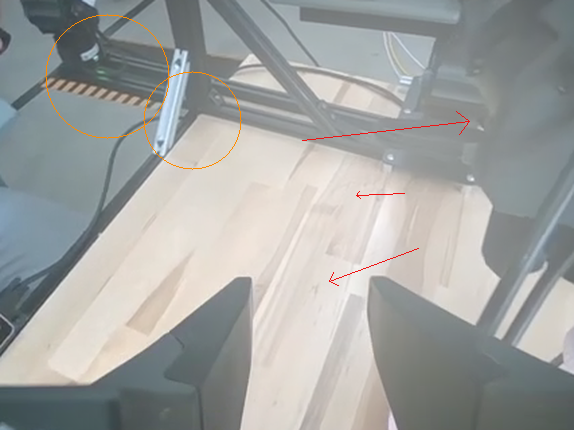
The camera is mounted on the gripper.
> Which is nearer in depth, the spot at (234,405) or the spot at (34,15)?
The spot at (234,405)
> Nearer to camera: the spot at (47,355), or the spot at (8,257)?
The spot at (47,355)
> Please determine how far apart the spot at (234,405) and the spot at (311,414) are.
36.6 cm
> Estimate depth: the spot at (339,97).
72.5 cm
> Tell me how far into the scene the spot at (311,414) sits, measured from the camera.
41.2 cm
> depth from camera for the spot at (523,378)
6.1 cm
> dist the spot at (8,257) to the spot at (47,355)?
33.5 cm
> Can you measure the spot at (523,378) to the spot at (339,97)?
70.1 cm
